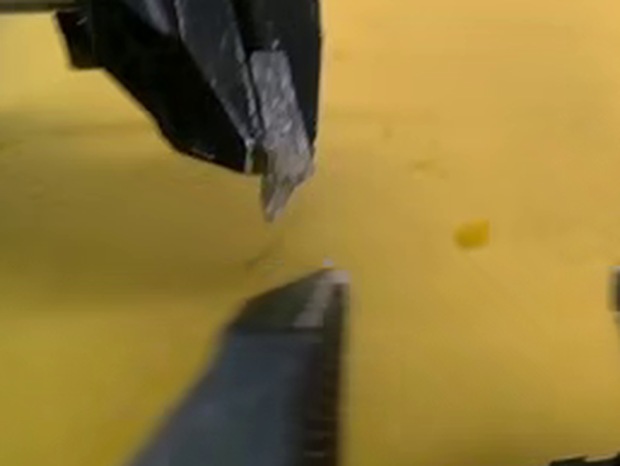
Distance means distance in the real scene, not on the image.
The segment joining pixel column 268, row 307 and pixel column 459, row 129 has a length of 9 inches.
The segment joining pixel column 186, row 42 and pixel column 580, row 228 has a length of 7 inches.
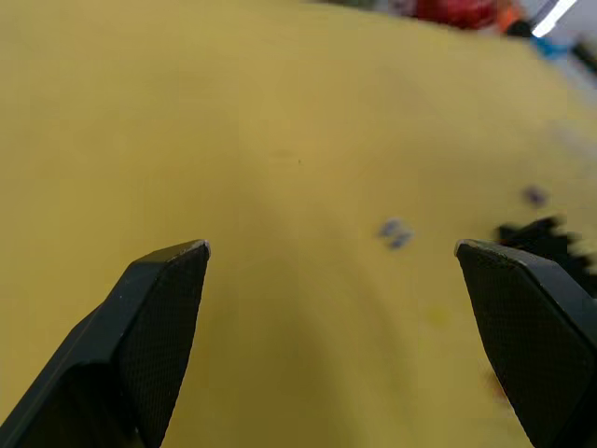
The segment joining pixel column 542, row 300 and pixel column 125, row 291 has a length of 3 inches.
The segment joining pixel column 166, row 255 and pixel column 471, row 270 has a length of 3 inches.
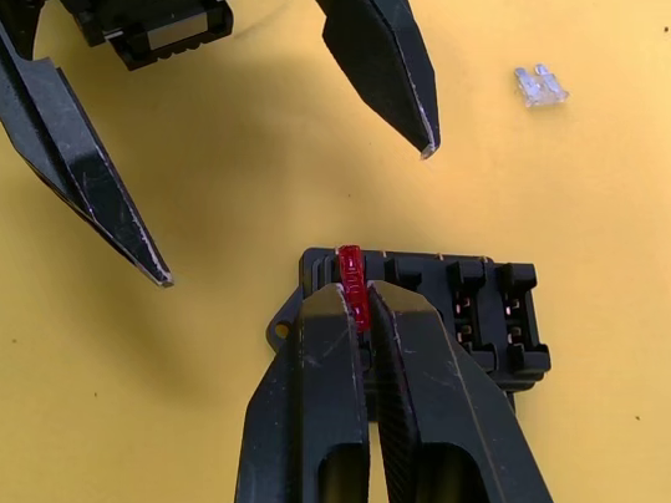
The segment joining pixel column 488, row 380 and pixel column 605, row 183 has a length of 6 inches.
The segment joining pixel column 491, row 67 and pixel column 300, row 257 has a length of 5 inches.
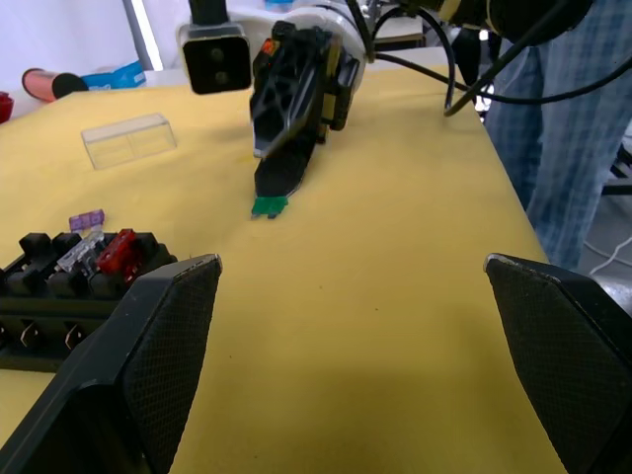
The segment joining pixel column 158, row 328 and pixel column 311, row 297 has a length of 4 inches.
The segment joining pixel column 107, row 298 and pixel column 117, row 356 has a length of 3 inches.
